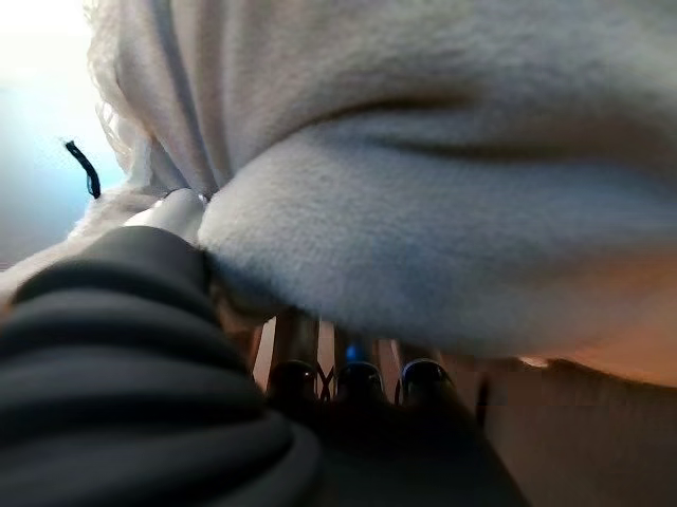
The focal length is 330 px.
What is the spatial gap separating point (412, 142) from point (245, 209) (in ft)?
0.13

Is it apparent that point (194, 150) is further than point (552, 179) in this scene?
Yes

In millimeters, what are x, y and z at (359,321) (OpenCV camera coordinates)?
(9, 18, 69)

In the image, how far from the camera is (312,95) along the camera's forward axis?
0.07 metres

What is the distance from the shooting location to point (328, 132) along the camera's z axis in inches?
2.86

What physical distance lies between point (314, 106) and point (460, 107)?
0.03 meters

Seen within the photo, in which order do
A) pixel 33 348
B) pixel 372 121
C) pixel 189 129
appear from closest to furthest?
pixel 33 348
pixel 372 121
pixel 189 129

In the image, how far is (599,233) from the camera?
0.06 meters

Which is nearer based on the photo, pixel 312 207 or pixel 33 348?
pixel 33 348

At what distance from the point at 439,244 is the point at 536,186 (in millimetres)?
20

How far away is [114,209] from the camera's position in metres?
0.10

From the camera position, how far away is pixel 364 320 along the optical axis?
0.226 ft

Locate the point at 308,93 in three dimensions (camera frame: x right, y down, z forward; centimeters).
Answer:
(-0.1, -3.0, 7.1)

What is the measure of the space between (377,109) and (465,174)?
2.2cm

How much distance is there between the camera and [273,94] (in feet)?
0.25

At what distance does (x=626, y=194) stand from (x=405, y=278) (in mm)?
41

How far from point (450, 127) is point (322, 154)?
26 mm

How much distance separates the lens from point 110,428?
0.153ft

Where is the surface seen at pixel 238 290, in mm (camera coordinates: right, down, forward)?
(-17, 13, 77)

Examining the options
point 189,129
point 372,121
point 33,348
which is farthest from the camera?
point 189,129

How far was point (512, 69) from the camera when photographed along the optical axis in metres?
0.06

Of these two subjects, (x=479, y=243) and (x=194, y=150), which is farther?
(x=194, y=150)

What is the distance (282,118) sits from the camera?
0.252ft
